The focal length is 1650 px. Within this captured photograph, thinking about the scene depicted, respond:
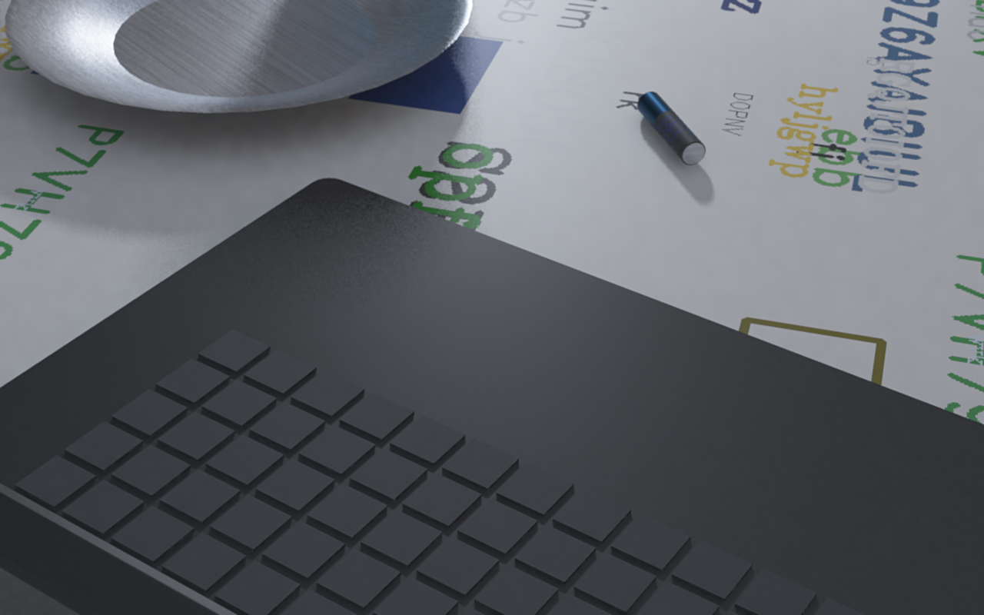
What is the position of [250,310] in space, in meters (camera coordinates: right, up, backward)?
(-0.079, -0.001, -0.542)

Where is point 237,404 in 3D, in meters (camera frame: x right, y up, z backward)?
(-0.077, -0.029, -0.500)

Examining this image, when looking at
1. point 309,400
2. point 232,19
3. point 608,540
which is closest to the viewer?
point 608,540

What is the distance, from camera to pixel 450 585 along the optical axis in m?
0.44

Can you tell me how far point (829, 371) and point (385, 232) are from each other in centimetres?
16.4

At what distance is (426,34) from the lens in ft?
2.31

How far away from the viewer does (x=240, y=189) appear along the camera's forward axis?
62.7 cm

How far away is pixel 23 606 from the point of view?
0.21 metres

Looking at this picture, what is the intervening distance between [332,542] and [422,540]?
0.97 inches

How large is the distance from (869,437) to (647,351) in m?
0.08

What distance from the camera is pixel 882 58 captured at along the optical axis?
28.44 inches

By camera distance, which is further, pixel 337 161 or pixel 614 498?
pixel 337 161

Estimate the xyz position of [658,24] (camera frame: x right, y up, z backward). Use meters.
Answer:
(0.075, 0.128, -0.748)

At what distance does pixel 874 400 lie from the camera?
50.6cm

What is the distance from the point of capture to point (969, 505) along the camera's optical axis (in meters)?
0.47

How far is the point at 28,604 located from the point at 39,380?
318 mm

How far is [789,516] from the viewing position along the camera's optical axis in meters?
0.46

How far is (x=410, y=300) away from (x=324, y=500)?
0.334 ft

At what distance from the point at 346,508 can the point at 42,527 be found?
283mm

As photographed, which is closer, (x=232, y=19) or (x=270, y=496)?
(x=270, y=496)

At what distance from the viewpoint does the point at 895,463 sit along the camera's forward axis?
48.2cm

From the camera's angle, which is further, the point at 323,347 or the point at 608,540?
the point at 323,347

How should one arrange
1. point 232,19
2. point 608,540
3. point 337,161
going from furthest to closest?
point 232,19, point 337,161, point 608,540
